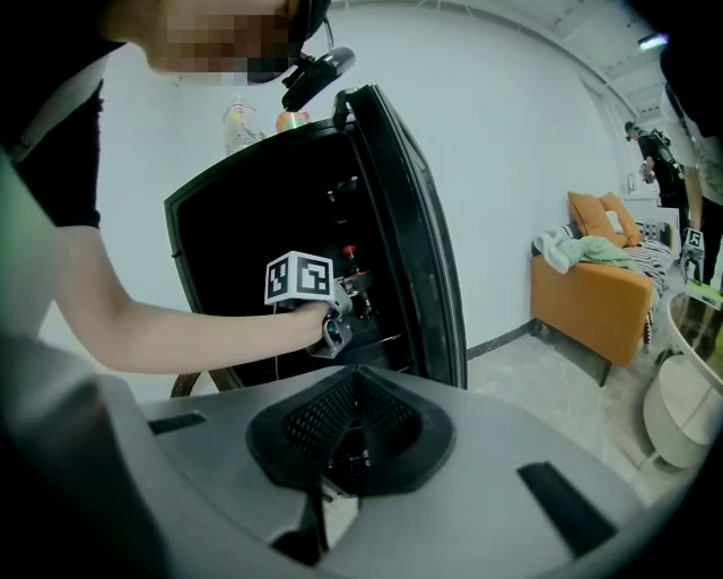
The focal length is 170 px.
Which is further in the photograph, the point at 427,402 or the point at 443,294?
the point at 443,294

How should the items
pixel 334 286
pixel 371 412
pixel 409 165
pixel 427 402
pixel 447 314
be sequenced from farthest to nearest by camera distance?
pixel 334 286
pixel 447 314
pixel 409 165
pixel 371 412
pixel 427 402

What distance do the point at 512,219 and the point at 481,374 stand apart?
0.883m

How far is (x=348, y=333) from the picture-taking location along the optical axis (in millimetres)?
269

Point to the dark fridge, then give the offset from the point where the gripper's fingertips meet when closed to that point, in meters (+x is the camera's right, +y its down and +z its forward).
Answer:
(421, 226), offset (0.079, -0.123, 0.076)

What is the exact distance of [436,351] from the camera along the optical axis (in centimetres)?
21.8

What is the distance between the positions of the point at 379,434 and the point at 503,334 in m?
1.206

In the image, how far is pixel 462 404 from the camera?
60mm

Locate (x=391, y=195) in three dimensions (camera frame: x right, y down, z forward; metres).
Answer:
(0.037, -0.108, 0.181)

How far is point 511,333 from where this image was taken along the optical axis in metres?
0.858

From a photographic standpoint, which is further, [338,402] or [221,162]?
[221,162]

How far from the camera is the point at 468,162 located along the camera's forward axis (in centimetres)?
60.2

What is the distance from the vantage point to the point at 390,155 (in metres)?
0.167

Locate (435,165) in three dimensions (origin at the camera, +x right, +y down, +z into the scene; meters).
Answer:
(0.335, -0.540, 0.617)

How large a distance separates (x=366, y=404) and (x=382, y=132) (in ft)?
0.866

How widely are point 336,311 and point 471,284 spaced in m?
0.795

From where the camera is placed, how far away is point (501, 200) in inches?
25.27

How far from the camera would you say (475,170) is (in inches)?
24.05
